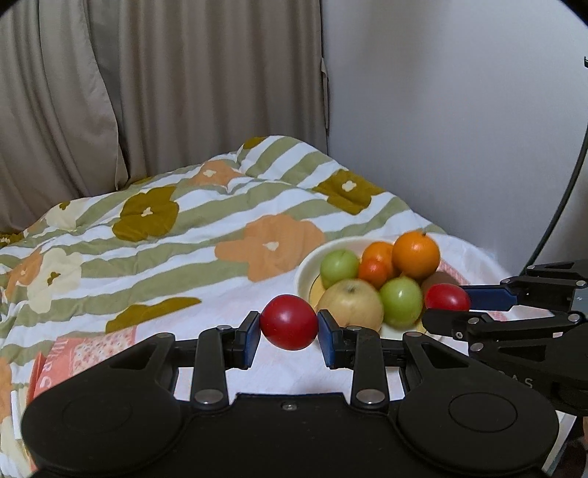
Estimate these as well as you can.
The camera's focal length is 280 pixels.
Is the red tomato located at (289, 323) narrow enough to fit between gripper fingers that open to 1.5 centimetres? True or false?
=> false
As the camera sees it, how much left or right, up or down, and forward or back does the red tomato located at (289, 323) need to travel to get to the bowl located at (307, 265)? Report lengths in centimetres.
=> right 2.3 centimetres; up 2.2 centimetres; forward 21.8 centimetres
